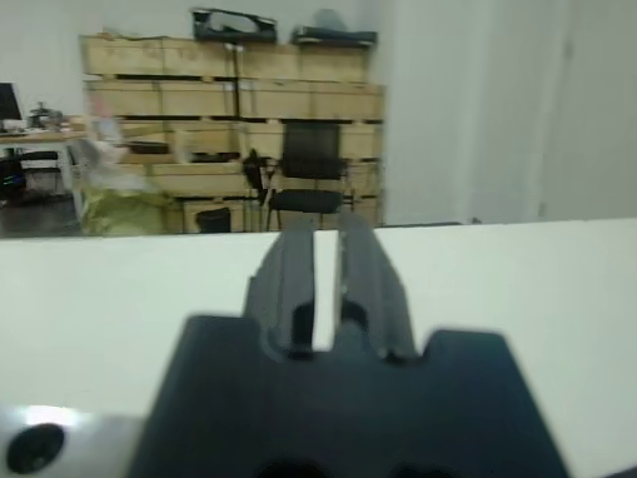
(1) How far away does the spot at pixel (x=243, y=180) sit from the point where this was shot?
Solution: About 9.9 ft
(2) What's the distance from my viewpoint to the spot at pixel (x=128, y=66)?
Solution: About 9.6 ft
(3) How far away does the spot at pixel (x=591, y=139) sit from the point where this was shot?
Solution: About 8.6 ft
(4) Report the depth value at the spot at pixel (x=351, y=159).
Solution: About 10.6 ft
